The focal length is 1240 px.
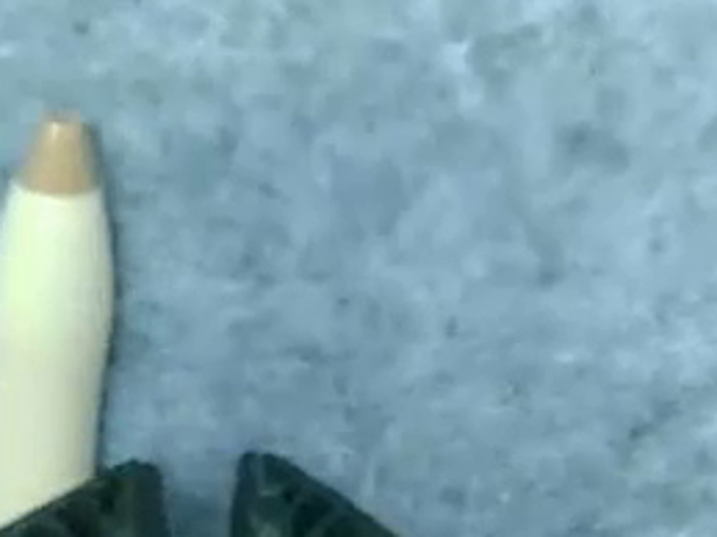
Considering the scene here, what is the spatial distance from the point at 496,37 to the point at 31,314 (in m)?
0.045

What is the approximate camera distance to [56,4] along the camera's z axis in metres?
0.097

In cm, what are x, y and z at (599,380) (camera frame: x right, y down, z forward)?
(2.2, 1.0, 12.0)

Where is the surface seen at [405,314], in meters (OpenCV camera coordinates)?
(0.004, 0.004, 0.114)

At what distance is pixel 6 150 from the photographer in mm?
102

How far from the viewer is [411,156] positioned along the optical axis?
10.7 centimetres

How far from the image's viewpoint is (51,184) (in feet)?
0.327

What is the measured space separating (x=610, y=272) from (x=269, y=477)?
3.6 centimetres

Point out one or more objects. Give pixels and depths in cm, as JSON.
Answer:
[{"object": "pencil", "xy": [42, 322], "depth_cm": 10.3}]

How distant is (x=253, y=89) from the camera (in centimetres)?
10.2

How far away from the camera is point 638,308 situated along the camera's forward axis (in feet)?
0.384

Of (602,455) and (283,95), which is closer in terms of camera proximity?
(283,95)

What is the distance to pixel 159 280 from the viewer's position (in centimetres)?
10.9

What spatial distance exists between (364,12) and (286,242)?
21 mm

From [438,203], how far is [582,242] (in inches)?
0.54

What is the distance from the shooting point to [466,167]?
4.26 inches
